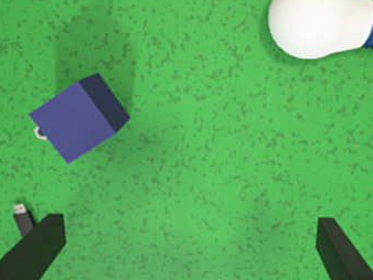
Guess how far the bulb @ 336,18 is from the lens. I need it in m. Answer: The distance between the lens and the bulb @ 336,18 is 0.172 m.
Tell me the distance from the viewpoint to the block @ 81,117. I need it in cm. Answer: The block @ 81,117 lies at roughly 21.0 cm from the camera.
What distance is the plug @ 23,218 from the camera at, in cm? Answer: Looking through the camera, the plug @ 23,218 is about 27.0 cm away.
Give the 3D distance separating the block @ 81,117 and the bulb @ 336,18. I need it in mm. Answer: From the block @ 81,117 to the bulb @ 336,18 it is 148 mm.
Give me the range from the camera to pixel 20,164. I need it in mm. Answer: In this image, the depth of pixel 20,164 is roughly 263 mm.
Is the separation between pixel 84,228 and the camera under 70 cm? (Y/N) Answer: Y
